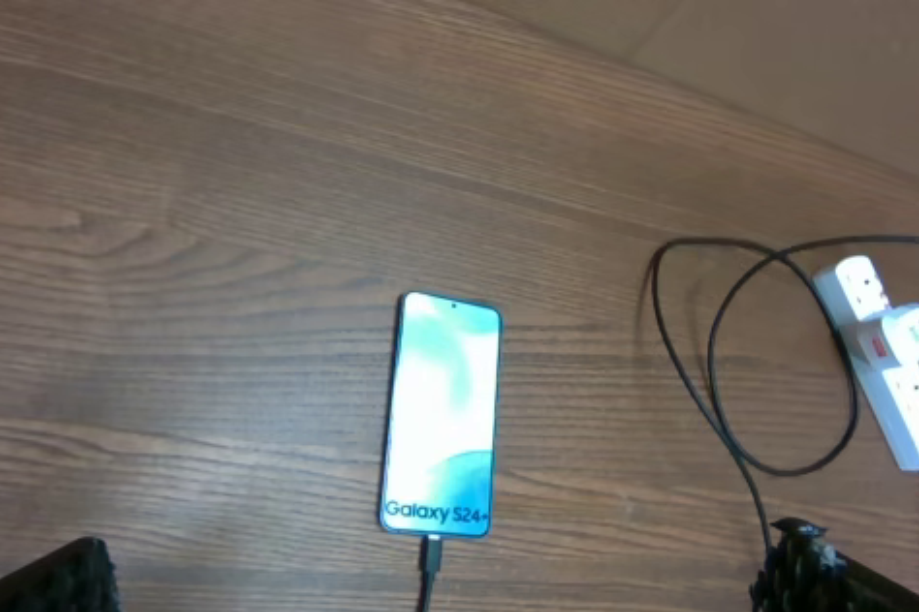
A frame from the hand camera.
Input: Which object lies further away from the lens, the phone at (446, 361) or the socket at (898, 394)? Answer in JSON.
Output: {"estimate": "socket"}
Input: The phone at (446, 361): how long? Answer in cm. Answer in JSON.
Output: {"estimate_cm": 15.6}
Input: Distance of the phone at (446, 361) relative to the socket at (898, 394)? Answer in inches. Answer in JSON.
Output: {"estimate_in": 17.6}
